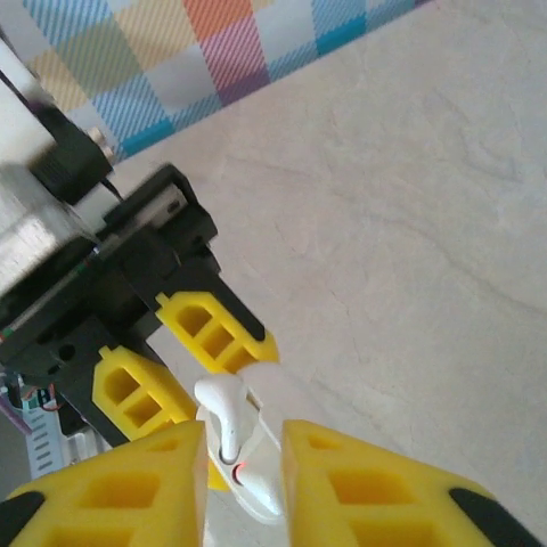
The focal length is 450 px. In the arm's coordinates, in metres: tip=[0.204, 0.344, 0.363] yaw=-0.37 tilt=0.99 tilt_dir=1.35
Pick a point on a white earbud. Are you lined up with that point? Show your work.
White earbud: at (220, 392)
Spot straight below the gripper: (279, 469)
Error right in the picture ~ -0.015 m
Error up in the picture ~ 0.021 m
Picture right, in the arm's axes = (cos(yaw), sin(yaw)) = (cos(-0.37), sin(-0.37)) = (0.932, -0.362)
Picture up, in the arm's axes = (-sin(yaw), cos(yaw)) = (0.362, 0.932)
Move = error right * picture right + error up * picture up = -0.015 * (0.932, -0.362) + 0.021 * (0.362, 0.932) = (-0.006, 0.025) m
Goal = tip + move = (0.204, 0.344) + (-0.006, 0.025) = (0.198, 0.369) m
Length of the move = sqrt((-0.006)**2 + 0.025**2) = 0.026 m
Lined up (within 0.02 m)? 0.026 >= 0.02, so no
